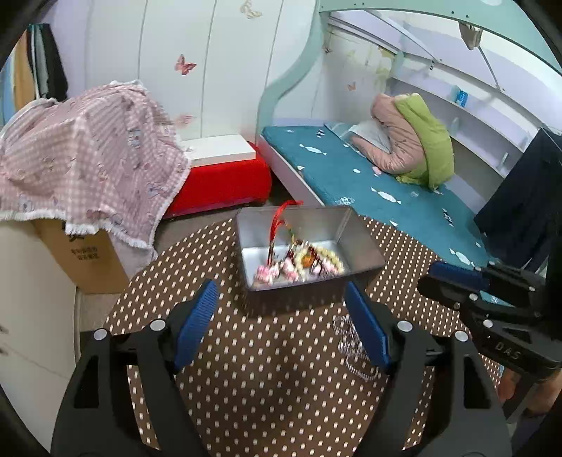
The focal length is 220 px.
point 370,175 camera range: 1.11 meters.
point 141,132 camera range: 0.73 meters.
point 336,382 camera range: 0.16 meters.
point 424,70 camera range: 1.11 meters.
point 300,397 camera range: 0.15 meters.
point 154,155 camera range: 0.85 meters.
